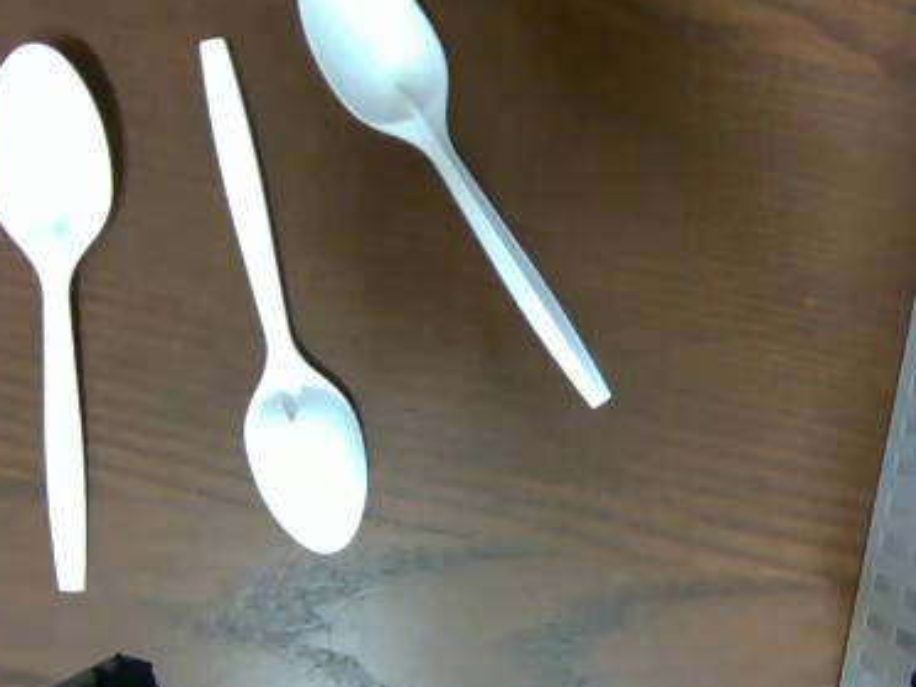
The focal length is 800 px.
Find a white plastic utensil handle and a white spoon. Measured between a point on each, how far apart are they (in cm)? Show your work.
White plastic utensil handle: pixel (65, 419), depth ≈ 25.4 cm
White spoon: pixel (43, 134), depth ≈ 24.5 cm
Offset in the image plane ≈ 8.8 cm
Depth offset = 25.4 − 24.5 = 0.9 cm
Total distance = √(offset in the image plane² + depth offset²) = √(8.8² + 0.9²) = 8.8 cm
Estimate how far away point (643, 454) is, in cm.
27.7
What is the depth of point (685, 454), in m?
0.279
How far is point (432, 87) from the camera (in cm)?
25.8
